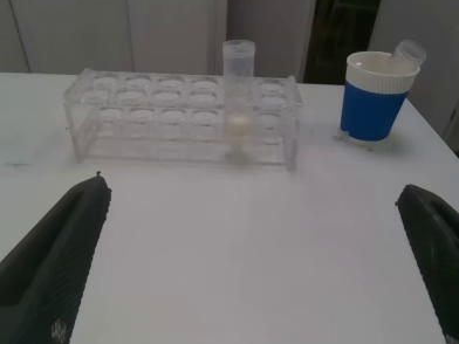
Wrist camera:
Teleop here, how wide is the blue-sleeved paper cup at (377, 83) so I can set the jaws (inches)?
2.6
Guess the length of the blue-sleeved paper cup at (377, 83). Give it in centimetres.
10.6
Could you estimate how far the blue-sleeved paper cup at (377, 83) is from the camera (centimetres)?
40.1
